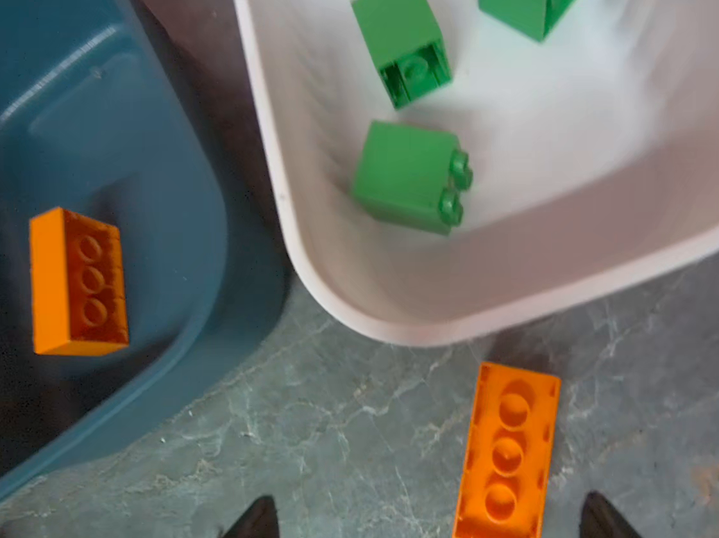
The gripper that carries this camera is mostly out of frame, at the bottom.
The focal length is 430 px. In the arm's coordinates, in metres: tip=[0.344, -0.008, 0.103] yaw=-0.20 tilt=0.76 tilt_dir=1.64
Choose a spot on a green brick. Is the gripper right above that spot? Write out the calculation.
Green brick: pixel (397, 20)
Spot straight below the gripper: (466, 468)
Error right in the image: about -0.021 m
Error up in the image: about 0.176 m
Image right, in the arm's axes = (cos(yaw), sin(yaw)) = (cos(-0.20), sin(-0.20)) = (0.980, -0.199)
Image up, in the arm's axes = (-sin(yaw), cos(yaw)) = (0.199, 0.980)
Move = error right * image right + error up * image up = -0.021 * (0.980, -0.199) + 0.176 * (0.199, 0.980) = (0.014, 0.177) m
Target = tip + move = (0.344, -0.008) + (0.014, 0.177) = (0.358, 0.169) m
Distance to move = sqrt(0.014^2 + 0.177^2) = 0.178 m
Lined up (within 0.02 m)? 0.178 >= 0.02, so no
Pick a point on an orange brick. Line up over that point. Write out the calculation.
Orange brick: pixel (499, 514)
Spot straight below the gripper: (466, 468)
Error right in the image: about 0.012 m
Error up in the image: about -0.015 m
Image right, in the arm's axes = (cos(yaw), sin(yaw)) = (cos(-0.20), sin(-0.20)) = (0.980, -0.199)
Image up, in the arm's axes = (-sin(yaw), cos(yaw)) = (0.199, 0.980)
Move = error right * image right + error up * image up = 0.012 * (0.980, -0.199) + (-0.015) * (0.199, 0.980) = (0.009, -0.017) m
Target = tip + move = (0.344, -0.008) + (0.009, -0.017) = (0.353, -0.025) m
Distance to move = sqrt(0.009^2 + (-0.017)^2) = 0.019 m
Already lined up (within 0.02 m)? 0.019 < 0.02, so yes
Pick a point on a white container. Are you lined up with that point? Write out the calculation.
White container: pixel (632, 130)
Spot straight below the gripper: (466, 468)
Error right in the image: about 0.077 m
Error up in the image: about 0.133 m
Image right, in the arm's axes = (cos(yaw), sin(yaw)) = (cos(-0.20), sin(-0.20)) = (0.980, -0.199)
Image up, in the arm's axes = (-sin(yaw), cos(yaw)) = (0.199, 0.980)
Move = error right * image right + error up * image up = 0.077 * (0.980, -0.199) + 0.133 * (0.199, 0.980) = (0.102, 0.115) m
Target = tip + move = (0.344, -0.008) + (0.102, 0.115) = (0.446, 0.107) m
Distance to move = sqrt(0.102^2 + 0.115^2) = 0.154 m
Lined up (within 0.02 m)? 0.154 >= 0.02, so no
